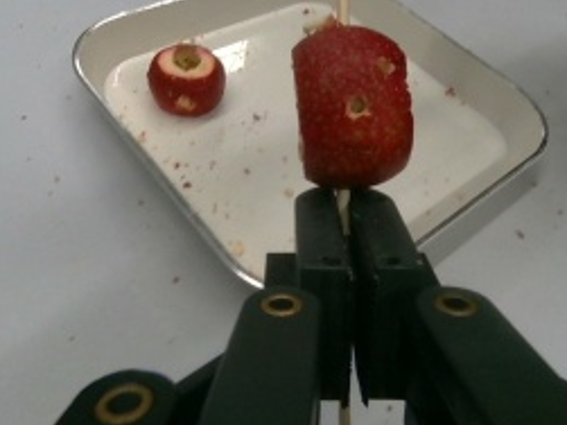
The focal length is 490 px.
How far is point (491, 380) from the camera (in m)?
0.052
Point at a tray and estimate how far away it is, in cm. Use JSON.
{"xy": [220, 159], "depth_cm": 18.2}
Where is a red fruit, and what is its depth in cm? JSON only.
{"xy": [353, 100], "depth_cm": 7.7}
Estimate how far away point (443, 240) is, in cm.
17.6
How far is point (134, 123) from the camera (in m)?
0.188
